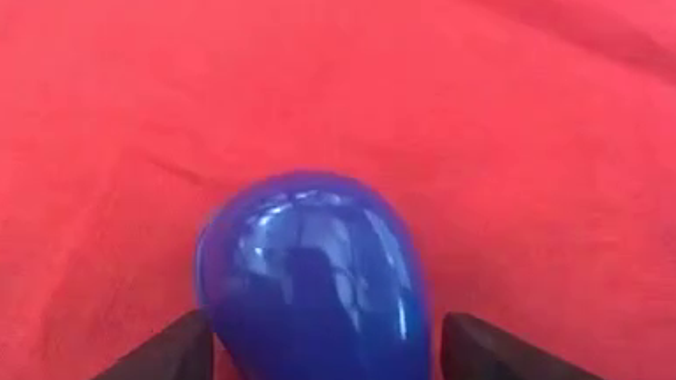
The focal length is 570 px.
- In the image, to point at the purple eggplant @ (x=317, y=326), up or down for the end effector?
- Up.
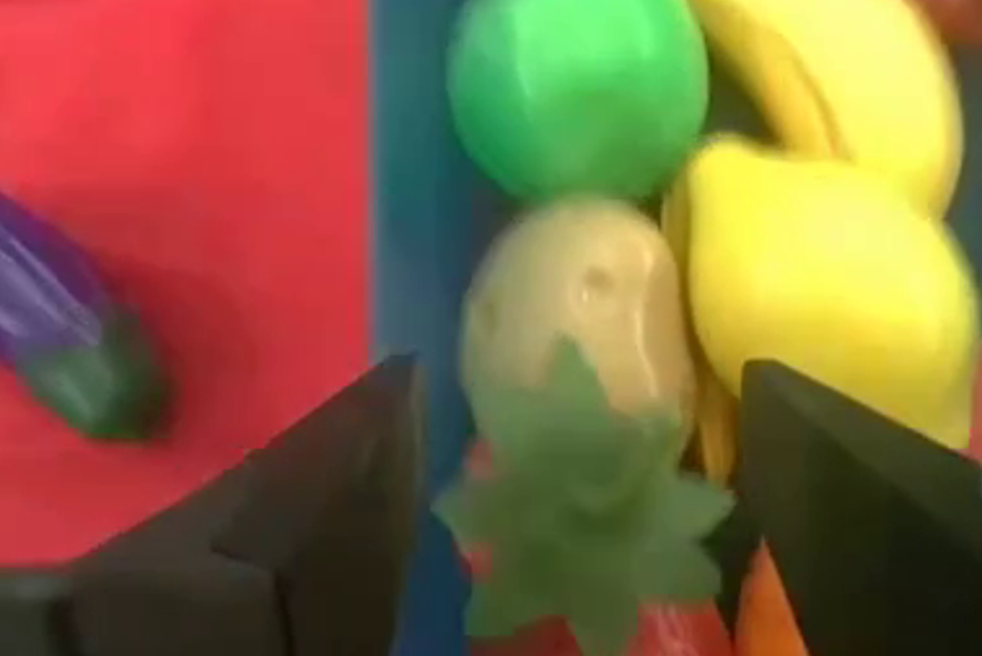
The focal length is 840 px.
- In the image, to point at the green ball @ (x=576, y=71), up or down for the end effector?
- Up.
